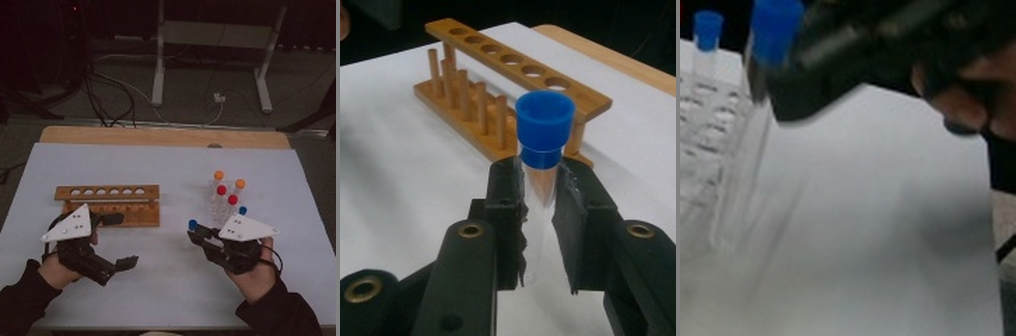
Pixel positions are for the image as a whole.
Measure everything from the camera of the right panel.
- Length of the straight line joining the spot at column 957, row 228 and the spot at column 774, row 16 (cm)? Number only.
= 25.9
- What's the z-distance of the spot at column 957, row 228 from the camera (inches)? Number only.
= 16.1
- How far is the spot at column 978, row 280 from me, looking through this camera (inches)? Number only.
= 14.5
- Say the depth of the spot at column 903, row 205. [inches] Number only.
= 16.4
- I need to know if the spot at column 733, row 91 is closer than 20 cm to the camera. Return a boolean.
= false
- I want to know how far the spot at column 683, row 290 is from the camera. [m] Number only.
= 0.292
